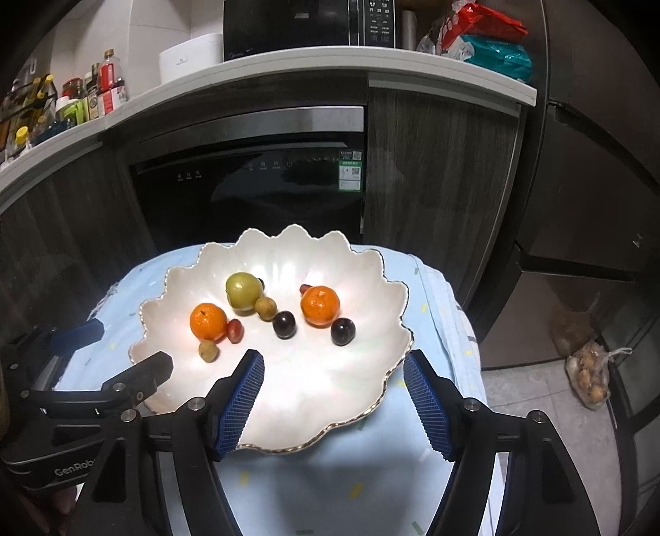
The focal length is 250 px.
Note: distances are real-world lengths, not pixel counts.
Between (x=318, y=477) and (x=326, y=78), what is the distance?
54.9cm

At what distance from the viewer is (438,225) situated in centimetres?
52.4

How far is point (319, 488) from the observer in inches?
6.28

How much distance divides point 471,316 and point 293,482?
0.664m

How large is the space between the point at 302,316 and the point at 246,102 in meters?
0.408

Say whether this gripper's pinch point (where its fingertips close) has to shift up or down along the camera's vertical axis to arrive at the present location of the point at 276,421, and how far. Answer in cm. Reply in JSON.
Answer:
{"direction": "down", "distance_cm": 8.3}

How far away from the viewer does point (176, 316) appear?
26.2cm

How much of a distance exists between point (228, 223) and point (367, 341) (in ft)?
1.514

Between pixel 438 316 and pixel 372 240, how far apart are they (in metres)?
0.307

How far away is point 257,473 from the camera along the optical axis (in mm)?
168

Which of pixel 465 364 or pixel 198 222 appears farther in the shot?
pixel 198 222

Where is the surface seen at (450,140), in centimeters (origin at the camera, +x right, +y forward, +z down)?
(22.3, 39.7, -27.2)

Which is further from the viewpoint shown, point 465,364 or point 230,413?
point 465,364

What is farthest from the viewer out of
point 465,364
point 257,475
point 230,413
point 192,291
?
point 192,291

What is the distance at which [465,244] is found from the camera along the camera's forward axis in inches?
21.57

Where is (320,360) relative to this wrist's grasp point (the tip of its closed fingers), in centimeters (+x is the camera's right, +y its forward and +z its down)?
(-1.5, 12.4, 4.2)

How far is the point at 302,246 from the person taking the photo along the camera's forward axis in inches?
13.20

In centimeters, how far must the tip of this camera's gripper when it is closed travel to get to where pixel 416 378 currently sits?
4.5

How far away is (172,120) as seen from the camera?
1.248 feet

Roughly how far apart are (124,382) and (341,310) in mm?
239

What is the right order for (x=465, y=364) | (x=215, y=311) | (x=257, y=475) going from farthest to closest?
(x=215, y=311) → (x=465, y=364) → (x=257, y=475)

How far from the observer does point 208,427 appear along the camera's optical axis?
64 mm

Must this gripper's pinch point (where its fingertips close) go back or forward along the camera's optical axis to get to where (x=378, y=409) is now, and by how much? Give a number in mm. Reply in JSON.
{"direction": "forward", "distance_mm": 85}

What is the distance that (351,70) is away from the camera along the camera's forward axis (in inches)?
12.91

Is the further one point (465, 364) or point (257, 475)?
point (465, 364)

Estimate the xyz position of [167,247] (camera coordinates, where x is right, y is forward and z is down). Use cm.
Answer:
(-47.7, 61.4, -10.3)

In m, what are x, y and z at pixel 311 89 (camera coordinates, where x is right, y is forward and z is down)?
(-0.041, 0.357, -0.344)
